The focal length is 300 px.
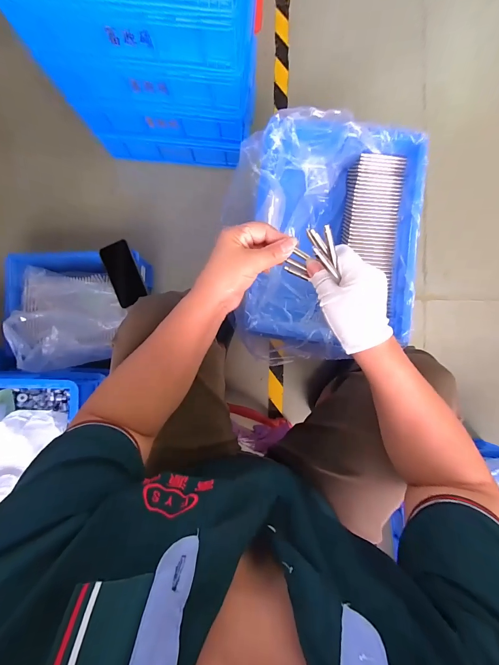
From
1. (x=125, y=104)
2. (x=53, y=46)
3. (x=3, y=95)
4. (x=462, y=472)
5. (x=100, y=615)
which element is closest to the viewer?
(x=100, y=615)

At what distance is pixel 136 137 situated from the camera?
77.7 centimetres

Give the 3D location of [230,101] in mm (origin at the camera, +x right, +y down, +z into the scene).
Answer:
(-42, -500, 640)

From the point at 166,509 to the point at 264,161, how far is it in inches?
22.18

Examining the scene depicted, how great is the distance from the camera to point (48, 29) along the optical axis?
1.700ft

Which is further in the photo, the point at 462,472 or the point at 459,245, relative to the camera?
the point at 459,245

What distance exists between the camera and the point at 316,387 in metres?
0.85

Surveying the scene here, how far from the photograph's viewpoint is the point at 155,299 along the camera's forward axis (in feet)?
1.32

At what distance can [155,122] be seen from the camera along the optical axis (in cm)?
72.4

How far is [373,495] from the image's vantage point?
0.40 m

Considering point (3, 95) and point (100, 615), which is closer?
point (100, 615)

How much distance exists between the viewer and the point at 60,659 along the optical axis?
0.14 m

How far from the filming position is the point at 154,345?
34.5 cm

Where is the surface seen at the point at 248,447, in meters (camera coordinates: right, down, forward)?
(-0.003, 0.223, 0.575)

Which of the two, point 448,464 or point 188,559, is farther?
point 448,464

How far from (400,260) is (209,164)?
60.6 centimetres

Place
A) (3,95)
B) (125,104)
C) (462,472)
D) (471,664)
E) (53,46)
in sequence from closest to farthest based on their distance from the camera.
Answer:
(471,664) → (462,472) → (53,46) → (125,104) → (3,95)

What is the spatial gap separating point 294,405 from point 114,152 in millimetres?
866

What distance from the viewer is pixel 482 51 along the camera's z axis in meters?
1.15

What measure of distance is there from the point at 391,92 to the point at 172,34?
737mm

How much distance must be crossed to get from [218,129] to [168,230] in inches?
12.67

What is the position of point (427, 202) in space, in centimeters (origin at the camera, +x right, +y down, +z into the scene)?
(84.1, -61.5, 140.5)

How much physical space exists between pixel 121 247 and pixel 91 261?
176 mm
